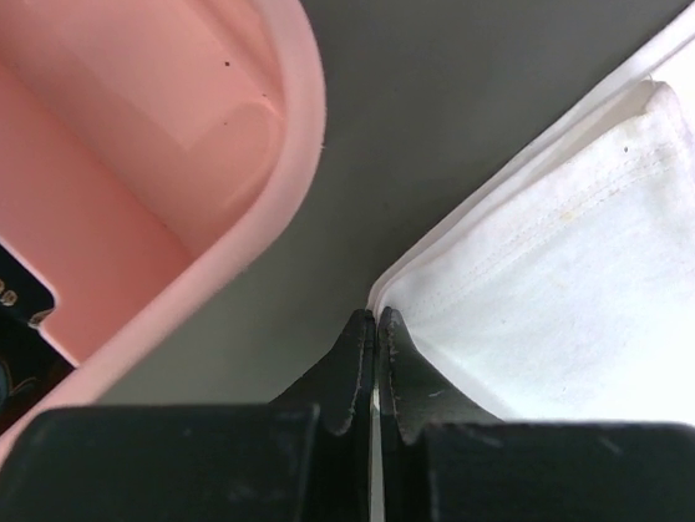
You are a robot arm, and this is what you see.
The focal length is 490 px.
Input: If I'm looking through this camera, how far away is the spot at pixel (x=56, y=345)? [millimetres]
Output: roughly 77 millimetres
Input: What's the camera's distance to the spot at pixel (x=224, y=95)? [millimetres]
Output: roughly 145 millimetres
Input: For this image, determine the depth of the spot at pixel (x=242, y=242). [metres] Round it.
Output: roughly 0.07 metres
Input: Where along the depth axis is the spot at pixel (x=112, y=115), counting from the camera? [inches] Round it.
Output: roughly 6 inches
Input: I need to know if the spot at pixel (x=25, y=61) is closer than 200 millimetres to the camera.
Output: yes
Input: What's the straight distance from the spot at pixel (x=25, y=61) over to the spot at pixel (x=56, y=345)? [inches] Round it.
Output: roughly 4 inches
